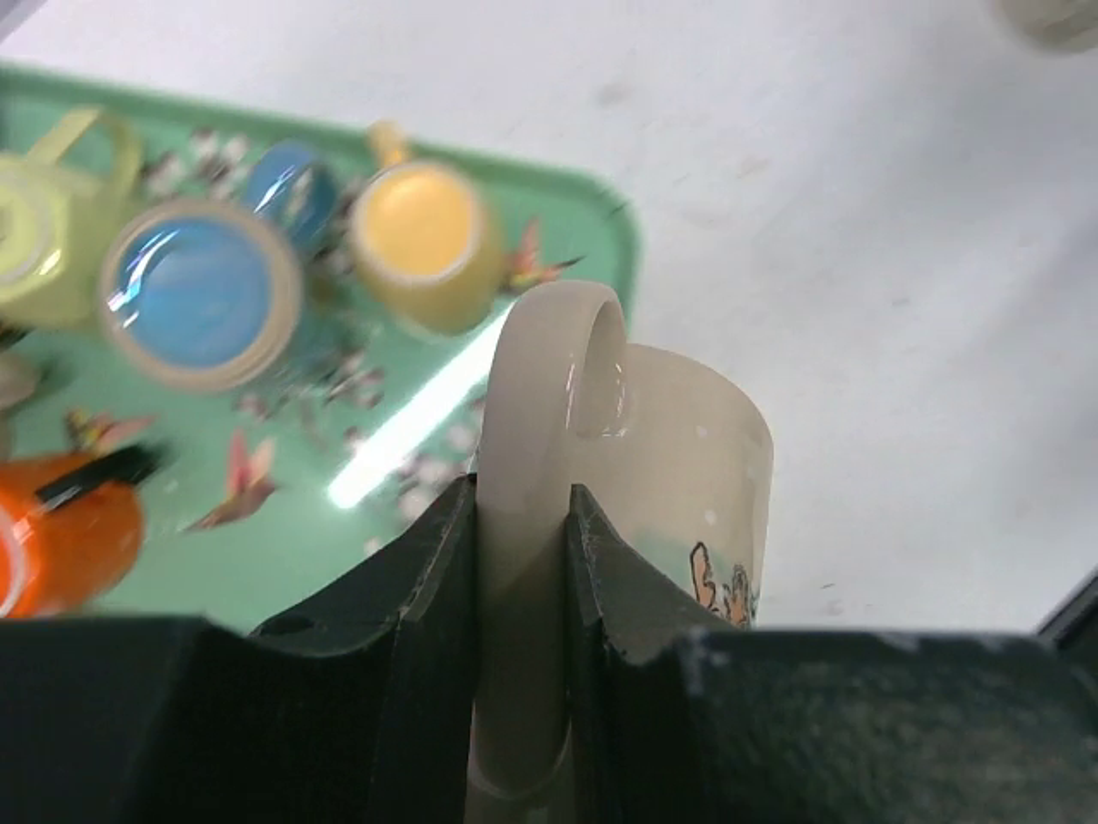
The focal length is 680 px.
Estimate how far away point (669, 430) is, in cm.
17.2
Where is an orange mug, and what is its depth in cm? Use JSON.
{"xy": [71, 507], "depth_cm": 33.1}
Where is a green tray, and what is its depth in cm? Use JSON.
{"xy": [398, 393], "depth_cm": 40.0}
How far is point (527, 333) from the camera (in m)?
0.132
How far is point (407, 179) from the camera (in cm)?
29.6
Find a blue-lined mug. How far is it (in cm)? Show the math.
Position in the image: (203, 304)
Edge pixels: (192, 200), (275, 366)
Apparent size = √((275 − 192)² + (366 − 200)²) = 186 px
True size ≈ 7.6 cm
Depth = focal length × true size ÷ apparent size = 680 × 7.6 ÷ 186 = 27.8 cm
